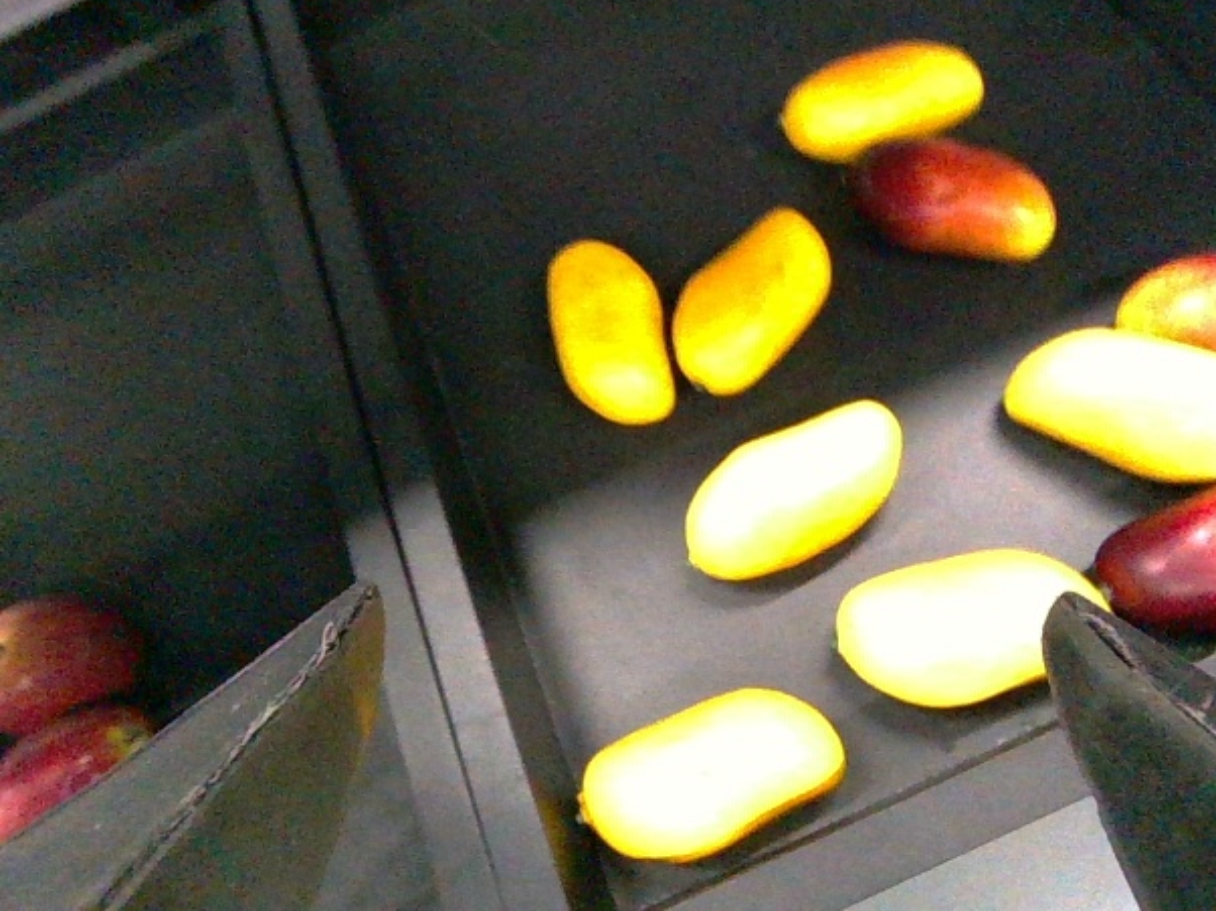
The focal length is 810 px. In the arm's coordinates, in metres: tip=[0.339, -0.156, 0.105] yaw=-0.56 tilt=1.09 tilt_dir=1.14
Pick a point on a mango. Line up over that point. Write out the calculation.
Mango: at (792, 489)
Spot straight below the gripper: (821, 828)
Offset right in the image ≈ 0.002 m
Offset up in the image ≈ 0.146 m
Image right, in the arm's axes = (cos(yaw), sin(yaw)) = (cos(-0.56), sin(-0.56)) = (0.847, -0.531)
Image up, in the arm's axes = (-sin(yaw), cos(yaw)) = (0.531, 0.847)
Move = offset right × image right + offset up × image up = 0.002 × (0.847, -0.531) + 0.146 × (0.531, 0.847) = (0.079, 0.123) m
Target = tip + move = (0.339, -0.156) + (0.079, 0.123) = (0.418, -0.033) m
Length of the move = √(0.079² + 0.123²) = 0.146 m
Lined up before moving (within 0.02 m)? 0.146 ≥ 0.02, so no
